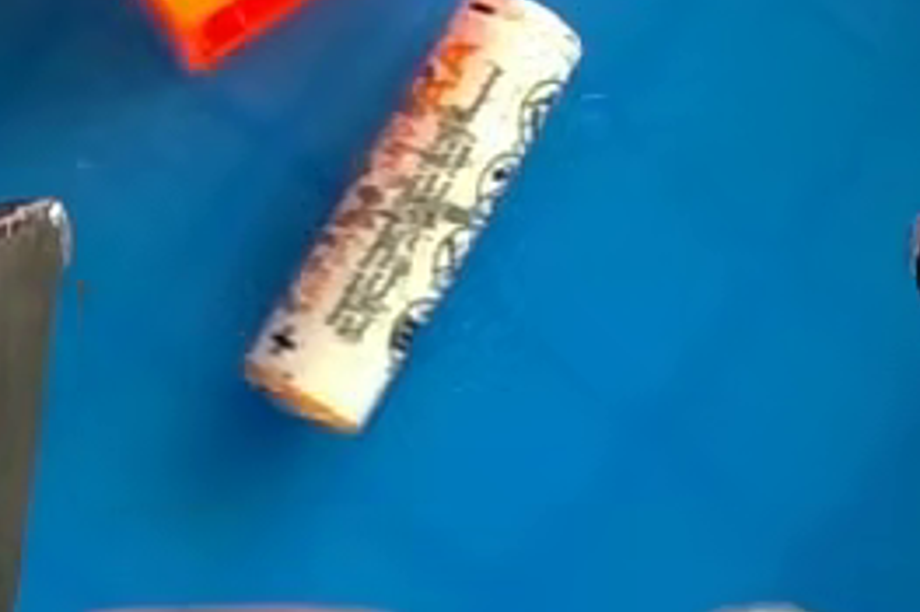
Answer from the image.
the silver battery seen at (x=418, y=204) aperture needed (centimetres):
1.4
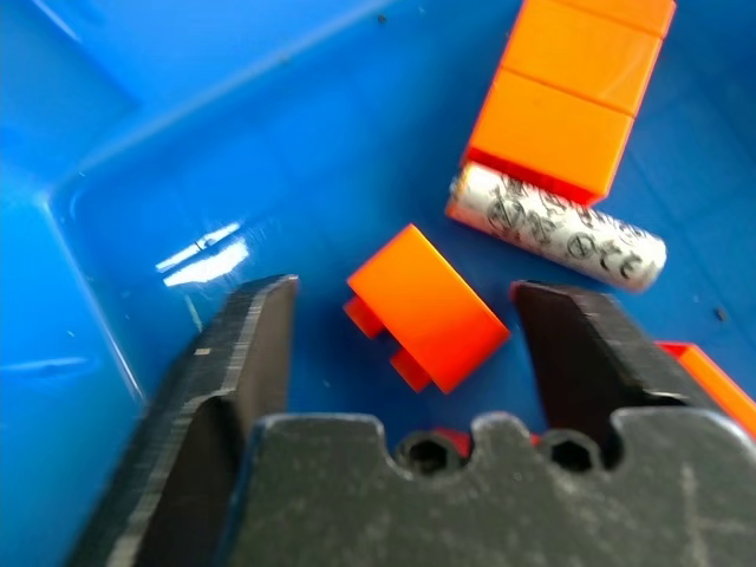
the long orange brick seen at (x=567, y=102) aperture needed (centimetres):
2.1
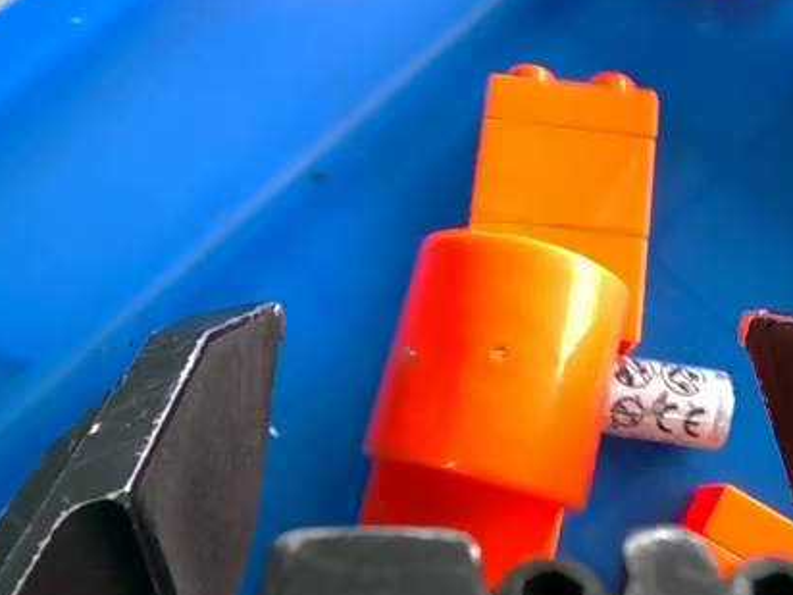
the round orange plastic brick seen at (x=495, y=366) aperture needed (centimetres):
2.9
